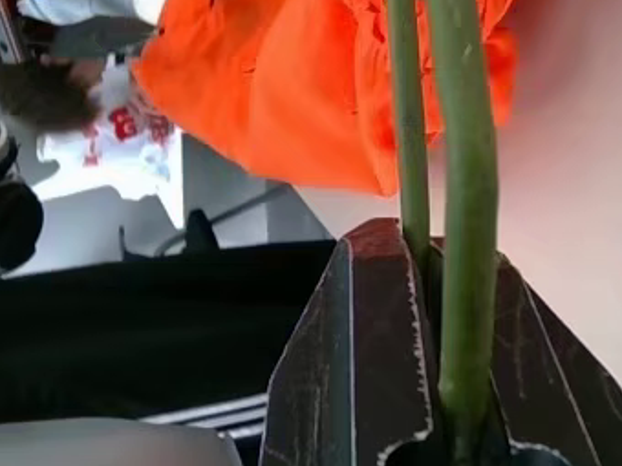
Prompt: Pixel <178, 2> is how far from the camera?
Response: 35.1 cm

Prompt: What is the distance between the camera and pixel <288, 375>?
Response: 6.6 cm

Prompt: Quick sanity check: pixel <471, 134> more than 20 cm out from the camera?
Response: no

